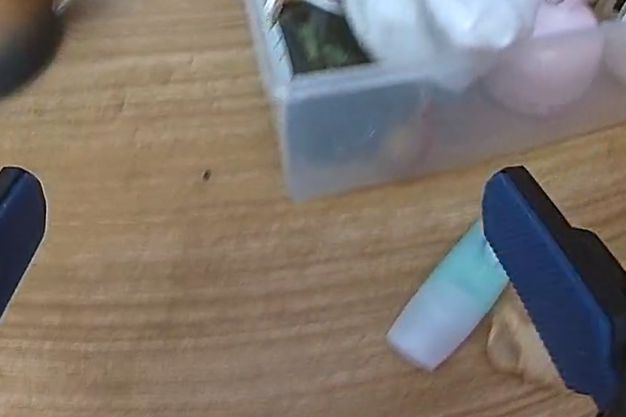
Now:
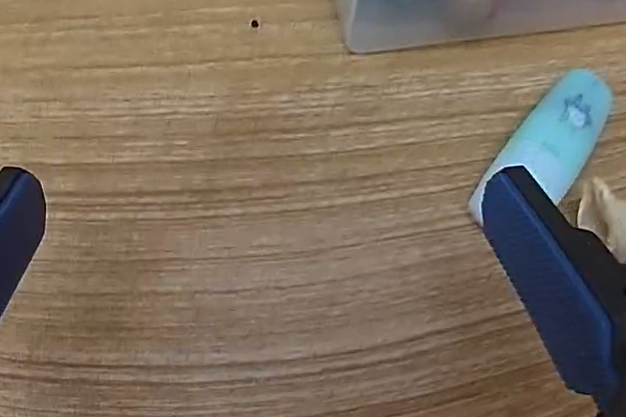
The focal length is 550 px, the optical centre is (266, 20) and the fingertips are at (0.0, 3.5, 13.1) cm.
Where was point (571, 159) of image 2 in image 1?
[484, 293]
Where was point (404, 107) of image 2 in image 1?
[337, 248]
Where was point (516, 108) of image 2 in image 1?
[442, 240]
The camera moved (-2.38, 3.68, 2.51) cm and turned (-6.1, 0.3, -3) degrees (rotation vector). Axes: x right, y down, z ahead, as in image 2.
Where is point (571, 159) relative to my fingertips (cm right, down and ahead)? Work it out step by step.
Same point in image 1: (484, 293)
Lens distortion: too large to triangulate
Depth ≈ 14.5 cm
Right of the camera ≈ 9.3 cm
Down from the camera ≈ 4.2 cm
From the fingertips = (right, down, depth) − fingertips = (9.3, 4.2, 14.5) − (0.0, 3.5, 13.1) = (9.3, 0.7, 1.4) cm
Between the fingers? no
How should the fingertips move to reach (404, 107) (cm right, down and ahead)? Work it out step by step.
Same point in image 1: (337, 248)
Lens distortion: large, but it mostly cancels out here
With the camera's turn undone = (337, 248) rotated by (6.1, -0.3, 3) degrees = (321, 185)
Parallax in x = 321 − 404 = -83 px
Pixels from centre = 321 − 266 = 55 px
Depth = (focal length × move right − pixels from centre × move ahead) ÷ parallax = (550 × (-2.38) − 55 × 2.51) ÷ (-83) = (-1309 − 138.05) ÷ (-83) = -1447.05 ÷ (-83) = 17.4 cm
Right of the camera = (x − centre x) × depth ÷ focal length = (404 − 266) × 17.4 ÷ 550 = 4.4 cm
Down from the camera = (y − centre y) × depth ÷ focal length = (107 − 20) × 17.4 ÷ 550 = 2.8 cm
From the fingertips = (right, down, depth) − fingertips = (4.4, 2.8, 17.4) − (0.0, 3.5, 13.1) = (4.4, -0.7, 4.3) cm
Between the fingers? no
